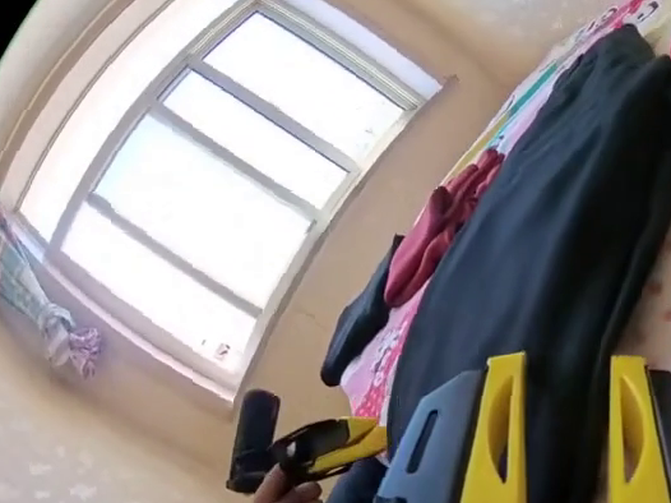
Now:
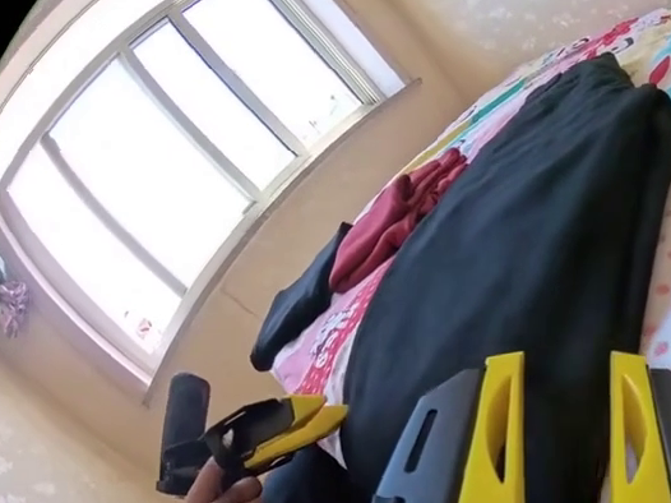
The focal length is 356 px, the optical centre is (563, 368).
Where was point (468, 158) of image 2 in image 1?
[505, 157]
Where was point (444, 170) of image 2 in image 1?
[482, 173]
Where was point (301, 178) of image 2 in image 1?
[356, 193]
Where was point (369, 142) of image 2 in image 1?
[416, 147]
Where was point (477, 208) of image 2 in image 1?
[502, 220]
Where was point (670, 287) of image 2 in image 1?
out of view
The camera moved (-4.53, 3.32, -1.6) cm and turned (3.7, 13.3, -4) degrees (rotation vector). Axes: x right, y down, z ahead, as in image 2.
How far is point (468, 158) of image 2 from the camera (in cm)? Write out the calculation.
In image 1: (505, 157)
Lens distortion: too large to triangulate
Depth ≈ 67.8 cm
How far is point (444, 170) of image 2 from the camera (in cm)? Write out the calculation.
In image 1: (482, 173)
Lens distortion: too large to triangulate
Depth ≈ 63.9 cm
